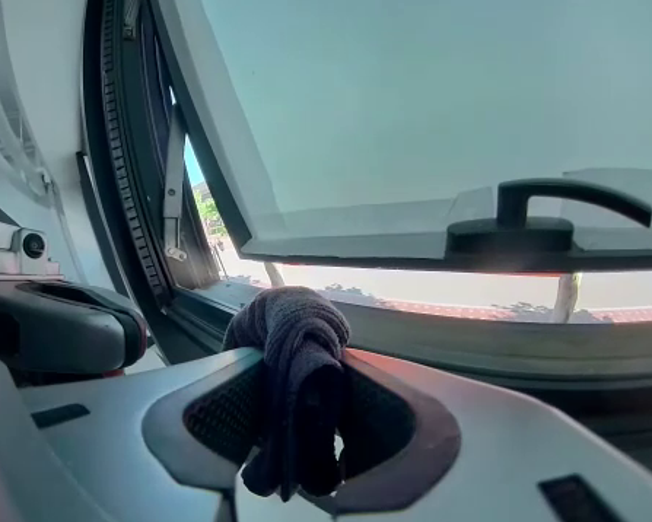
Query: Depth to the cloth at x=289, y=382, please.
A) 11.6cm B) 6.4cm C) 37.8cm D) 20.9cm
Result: B
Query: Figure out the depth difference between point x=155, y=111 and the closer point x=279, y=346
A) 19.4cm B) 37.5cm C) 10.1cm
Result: A
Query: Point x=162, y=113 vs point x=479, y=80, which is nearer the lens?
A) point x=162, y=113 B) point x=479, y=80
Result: B
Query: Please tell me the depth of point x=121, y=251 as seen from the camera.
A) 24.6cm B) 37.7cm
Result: A
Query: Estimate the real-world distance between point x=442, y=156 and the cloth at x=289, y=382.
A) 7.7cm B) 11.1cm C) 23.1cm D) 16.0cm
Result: C
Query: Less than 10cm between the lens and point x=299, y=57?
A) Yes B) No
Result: B
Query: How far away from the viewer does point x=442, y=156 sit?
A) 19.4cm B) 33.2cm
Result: A
